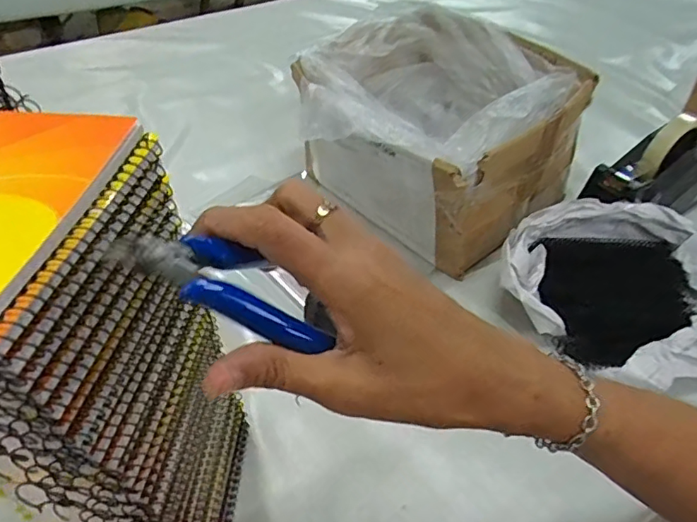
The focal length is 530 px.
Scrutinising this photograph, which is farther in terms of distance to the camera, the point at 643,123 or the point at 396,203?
the point at 643,123

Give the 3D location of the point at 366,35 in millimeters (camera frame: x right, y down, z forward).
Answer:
(25, -300, 709)

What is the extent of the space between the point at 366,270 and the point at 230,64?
1014 mm

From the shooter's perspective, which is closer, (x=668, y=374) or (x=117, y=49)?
(x=668, y=374)

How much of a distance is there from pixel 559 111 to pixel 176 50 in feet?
3.081

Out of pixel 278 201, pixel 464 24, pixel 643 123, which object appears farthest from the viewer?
pixel 643 123

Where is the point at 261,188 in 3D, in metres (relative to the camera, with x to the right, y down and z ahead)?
(-0.120, -0.100, 0.735)

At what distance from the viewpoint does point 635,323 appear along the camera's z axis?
527 mm

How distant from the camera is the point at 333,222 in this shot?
23.7cm

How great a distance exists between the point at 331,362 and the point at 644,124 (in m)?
0.830

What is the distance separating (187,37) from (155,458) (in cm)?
118.0

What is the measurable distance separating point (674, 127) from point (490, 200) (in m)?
0.289

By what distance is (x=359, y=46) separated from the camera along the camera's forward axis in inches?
27.26

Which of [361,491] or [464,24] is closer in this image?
[361,491]

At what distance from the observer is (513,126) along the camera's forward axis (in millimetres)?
527

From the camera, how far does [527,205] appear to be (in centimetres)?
62.9

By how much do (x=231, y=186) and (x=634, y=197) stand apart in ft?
1.643

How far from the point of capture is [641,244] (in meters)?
0.614

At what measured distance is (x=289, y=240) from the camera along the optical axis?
0.213 meters

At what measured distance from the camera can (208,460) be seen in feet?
1.241

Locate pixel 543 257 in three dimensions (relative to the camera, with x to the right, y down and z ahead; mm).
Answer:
(196, -4, 537)

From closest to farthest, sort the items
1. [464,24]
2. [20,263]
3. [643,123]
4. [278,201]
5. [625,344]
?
[20,263] < [278,201] < [625,344] < [464,24] < [643,123]

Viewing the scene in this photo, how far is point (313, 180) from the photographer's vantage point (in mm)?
738
